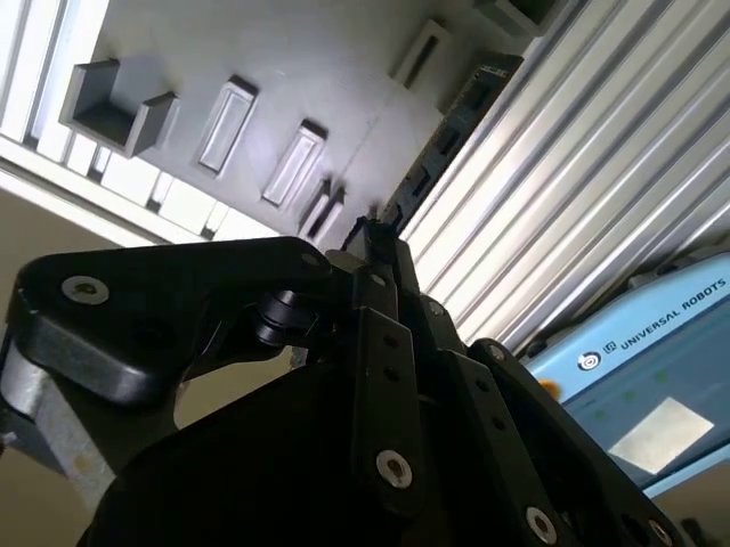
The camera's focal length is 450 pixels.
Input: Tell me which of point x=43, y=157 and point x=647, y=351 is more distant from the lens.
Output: Comparing point x=43, y=157 with point x=647, y=351, the object at greater depth is point x=647, y=351.
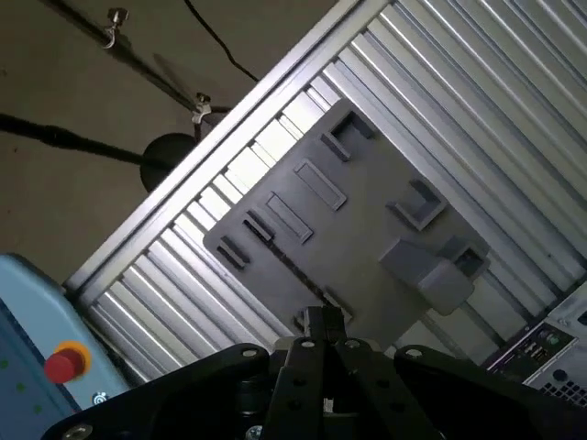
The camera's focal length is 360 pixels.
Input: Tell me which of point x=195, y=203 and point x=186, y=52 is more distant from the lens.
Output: Comparing point x=195, y=203 with point x=186, y=52, the object at greater depth is point x=186, y=52.
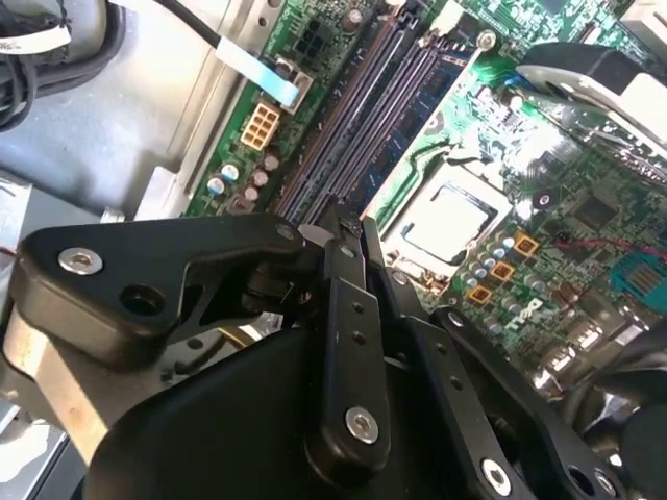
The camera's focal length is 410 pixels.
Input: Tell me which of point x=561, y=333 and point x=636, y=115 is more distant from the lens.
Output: Comparing point x=561, y=333 with point x=636, y=115, the object at greater depth is point x=561, y=333.
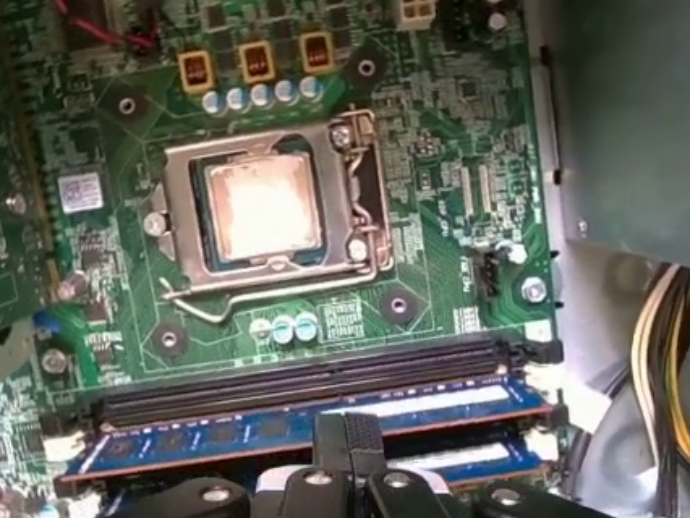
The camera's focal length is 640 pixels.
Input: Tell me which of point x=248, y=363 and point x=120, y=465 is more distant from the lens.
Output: Comparing point x=248, y=363 with point x=120, y=465, the object at greater depth is point x=248, y=363.
